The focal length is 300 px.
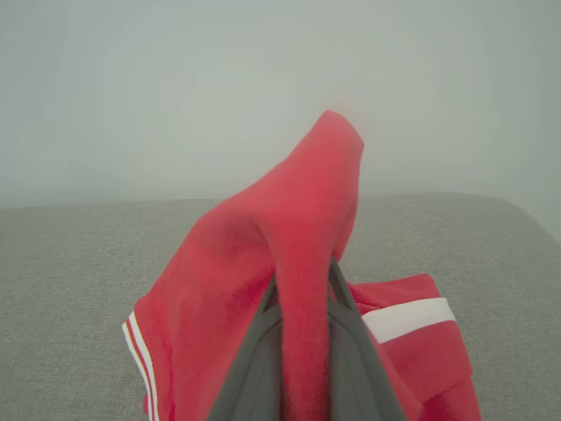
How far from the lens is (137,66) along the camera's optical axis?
1.494 ft

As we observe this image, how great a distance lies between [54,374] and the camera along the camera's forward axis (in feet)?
0.743

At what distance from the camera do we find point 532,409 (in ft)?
0.574

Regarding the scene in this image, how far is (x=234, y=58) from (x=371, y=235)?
299 mm

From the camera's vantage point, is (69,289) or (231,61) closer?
(69,289)

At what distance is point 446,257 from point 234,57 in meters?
0.363

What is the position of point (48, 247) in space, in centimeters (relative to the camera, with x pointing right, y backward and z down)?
(-26.1, -35.3, 4.3)

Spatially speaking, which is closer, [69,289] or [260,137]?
[69,289]

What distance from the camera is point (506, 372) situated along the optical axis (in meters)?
0.195

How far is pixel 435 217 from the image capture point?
1.126 feet

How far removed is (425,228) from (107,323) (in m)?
0.322

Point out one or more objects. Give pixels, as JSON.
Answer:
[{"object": "garment", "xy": [278, 238]}, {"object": "broad white band", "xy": [407, 318]}]

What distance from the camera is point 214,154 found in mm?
522

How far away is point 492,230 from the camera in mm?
322

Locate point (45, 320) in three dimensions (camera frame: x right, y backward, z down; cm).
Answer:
(-20.5, -26.8, 9.6)

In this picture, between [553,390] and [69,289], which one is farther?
[69,289]

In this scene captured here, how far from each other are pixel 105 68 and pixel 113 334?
38.7 cm

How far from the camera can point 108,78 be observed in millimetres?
473
